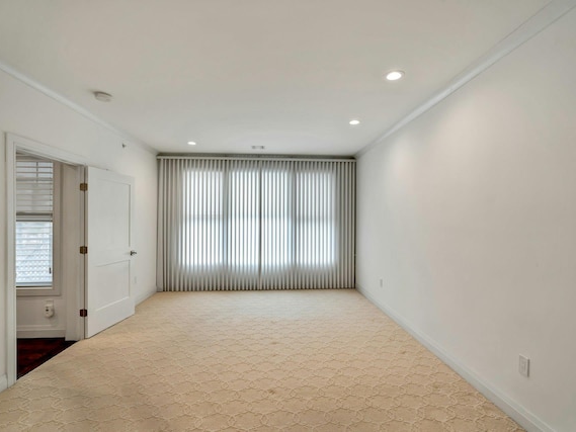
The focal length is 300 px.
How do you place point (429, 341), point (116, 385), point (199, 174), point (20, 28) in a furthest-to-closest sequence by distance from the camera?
point (199, 174) → point (429, 341) → point (116, 385) → point (20, 28)

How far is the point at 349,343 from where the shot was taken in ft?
11.5

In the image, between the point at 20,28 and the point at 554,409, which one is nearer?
the point at 554,409

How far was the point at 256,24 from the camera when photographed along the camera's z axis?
6.68 ft

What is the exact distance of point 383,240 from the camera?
4.67 metres

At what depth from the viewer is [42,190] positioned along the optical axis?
401cm

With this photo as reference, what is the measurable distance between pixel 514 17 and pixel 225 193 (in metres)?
5.06

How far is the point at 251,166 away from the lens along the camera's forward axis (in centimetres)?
608

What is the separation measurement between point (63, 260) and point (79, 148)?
1.41m

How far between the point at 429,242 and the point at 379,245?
158 cm

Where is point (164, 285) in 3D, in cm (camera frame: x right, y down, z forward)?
(-241, 137, 603)

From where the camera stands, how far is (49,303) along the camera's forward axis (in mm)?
3857

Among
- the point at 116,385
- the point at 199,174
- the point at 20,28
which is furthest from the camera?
the point at 199,174

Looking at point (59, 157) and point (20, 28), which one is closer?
point (20, 28)

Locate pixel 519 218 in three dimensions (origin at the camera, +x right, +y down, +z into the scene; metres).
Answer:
(1.66, 0.01, 2.08)

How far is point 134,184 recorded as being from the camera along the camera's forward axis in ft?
15.5

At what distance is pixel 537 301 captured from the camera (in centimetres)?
195

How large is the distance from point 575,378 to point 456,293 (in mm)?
1143

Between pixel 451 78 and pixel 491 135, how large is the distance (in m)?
0.72

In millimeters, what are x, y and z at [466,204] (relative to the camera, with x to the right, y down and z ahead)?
(1622, -101, 2670)

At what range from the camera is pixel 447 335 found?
2940 millimetres

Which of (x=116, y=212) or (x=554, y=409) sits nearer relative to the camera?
(x=554, y=409)

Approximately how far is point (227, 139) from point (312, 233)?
8.23 ft
